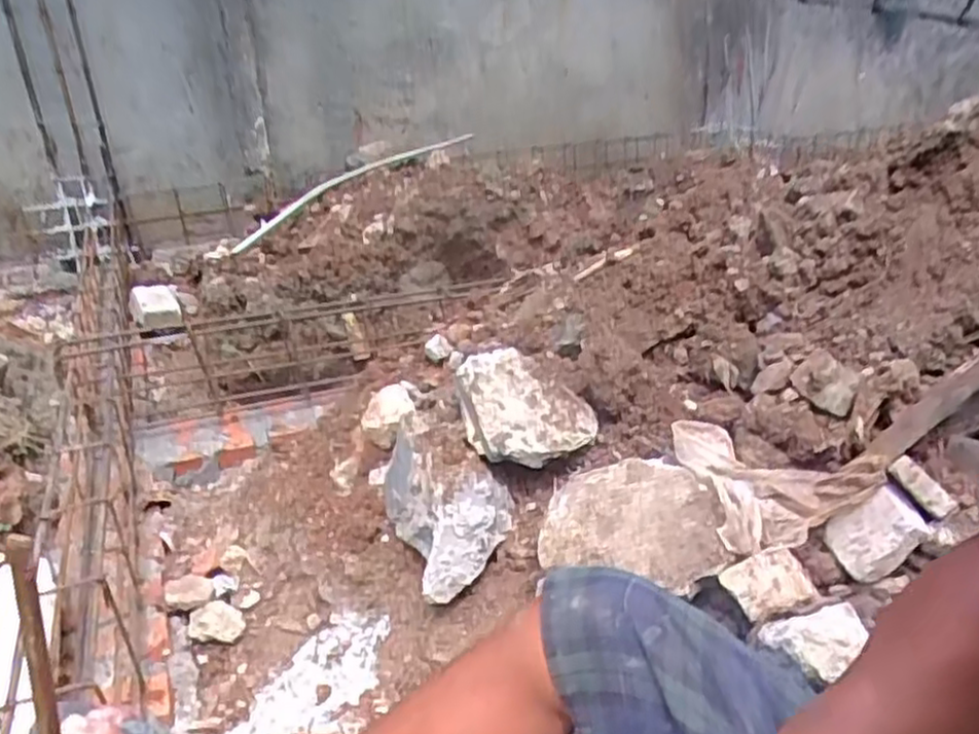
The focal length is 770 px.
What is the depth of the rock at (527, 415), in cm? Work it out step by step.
Endpoints: (461, 414), (596, 415)
Actual span ≈ 17.6 cm
Span in the image = √((596 - 461)² + (415 - 414)²) = 135 px
Distance = focal length · actual span / span in the image = 770 · 17.6 / 135 = 100.4 cm
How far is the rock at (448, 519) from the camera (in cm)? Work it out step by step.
Endpoints: (408, 415), (480, 575)
Actual span ≈ 23.0 cm
Span in the image = √((480 - 408)² + (575 - 415)²) = 175 px
Distance = focal length · actual span / span in the image = 770 · 23.0 / 175 = 101.2 cm
